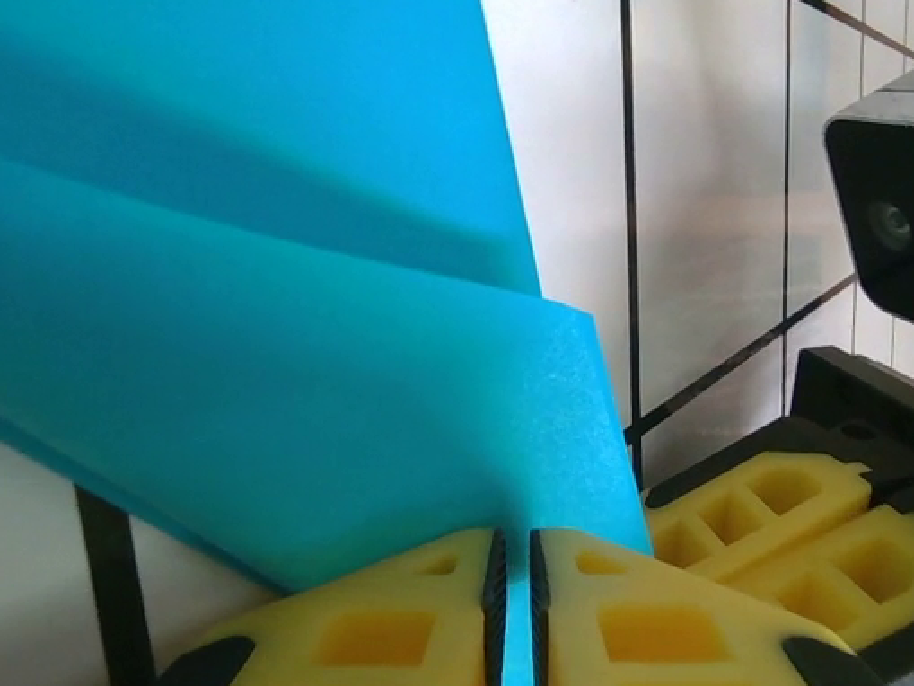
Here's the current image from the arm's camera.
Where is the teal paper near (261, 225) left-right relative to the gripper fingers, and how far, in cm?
My estimate is 3 cm to the left.
